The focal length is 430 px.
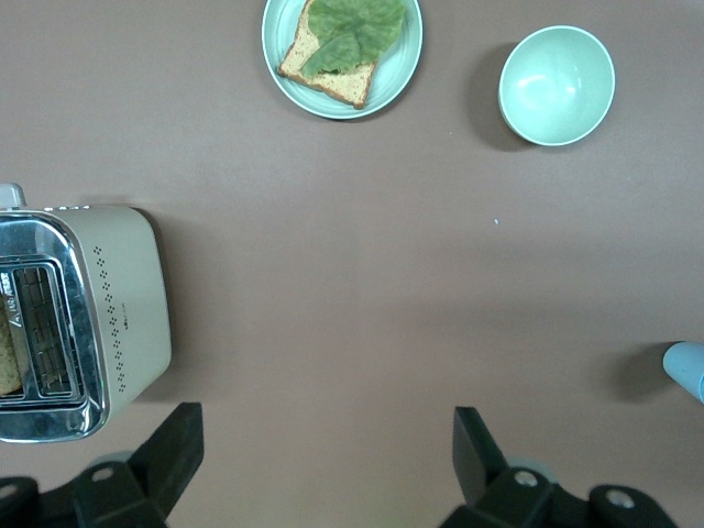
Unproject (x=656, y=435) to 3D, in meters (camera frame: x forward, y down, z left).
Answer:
(0.632, 0.249, -0.449)

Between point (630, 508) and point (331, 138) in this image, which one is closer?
point (630, 508)

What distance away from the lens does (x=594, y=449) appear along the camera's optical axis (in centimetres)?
63.8

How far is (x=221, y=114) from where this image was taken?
0.566 meters

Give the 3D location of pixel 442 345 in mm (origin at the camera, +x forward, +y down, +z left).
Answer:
(616, 112, -126)

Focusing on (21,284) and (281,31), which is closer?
(21,284)

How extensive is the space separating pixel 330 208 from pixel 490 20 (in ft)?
1.032

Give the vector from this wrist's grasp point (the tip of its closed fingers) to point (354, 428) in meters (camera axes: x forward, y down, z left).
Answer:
(0.478, 0.179, -0.009)

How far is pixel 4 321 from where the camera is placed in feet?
1.439

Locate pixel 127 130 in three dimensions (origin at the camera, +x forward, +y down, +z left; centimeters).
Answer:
(57.2, -18.7, 30.9)

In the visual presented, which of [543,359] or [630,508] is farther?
[543,359]

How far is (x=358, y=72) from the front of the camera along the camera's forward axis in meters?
0.528

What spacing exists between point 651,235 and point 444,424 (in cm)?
39.4

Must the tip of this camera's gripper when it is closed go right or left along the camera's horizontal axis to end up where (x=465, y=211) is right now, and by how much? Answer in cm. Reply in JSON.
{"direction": "right", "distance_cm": 16.1}

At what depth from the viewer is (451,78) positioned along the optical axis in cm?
55.2

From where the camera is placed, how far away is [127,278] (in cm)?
50.2

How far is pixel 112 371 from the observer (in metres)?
0.467

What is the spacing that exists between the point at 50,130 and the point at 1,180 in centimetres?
10.2

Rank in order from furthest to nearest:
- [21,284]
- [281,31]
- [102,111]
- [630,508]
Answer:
[102,111], [281,31], [21,284], [630,508]

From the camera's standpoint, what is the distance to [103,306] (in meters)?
0.455

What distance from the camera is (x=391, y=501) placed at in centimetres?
66.2

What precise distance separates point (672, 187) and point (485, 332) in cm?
31.6

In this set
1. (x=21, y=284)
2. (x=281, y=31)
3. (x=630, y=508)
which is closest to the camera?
(x=630, y=508)

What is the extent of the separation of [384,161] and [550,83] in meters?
0.232

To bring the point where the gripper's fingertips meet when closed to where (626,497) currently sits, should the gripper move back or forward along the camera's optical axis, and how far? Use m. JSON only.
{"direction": "back", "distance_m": 0.068}

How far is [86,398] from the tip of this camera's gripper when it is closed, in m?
0.416

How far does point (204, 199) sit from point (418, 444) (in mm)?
477
